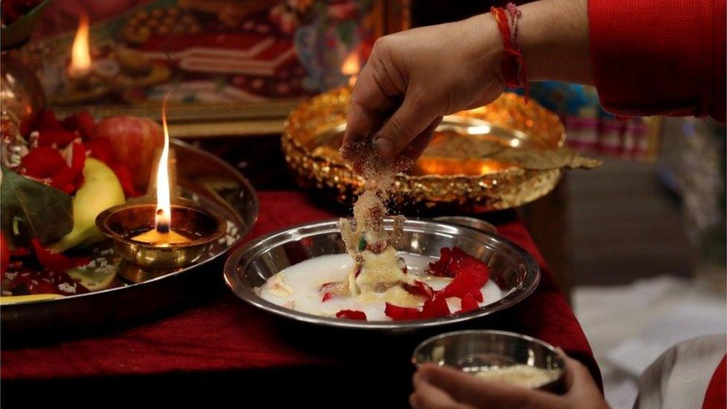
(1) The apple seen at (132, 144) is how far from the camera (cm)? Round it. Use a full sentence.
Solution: The apple seen at (132, 144) lies at roughly 112 cm from the camera.
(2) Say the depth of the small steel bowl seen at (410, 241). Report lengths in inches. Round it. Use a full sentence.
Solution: The depth of the small steel bowl seen at (410, 241) is 39 in.
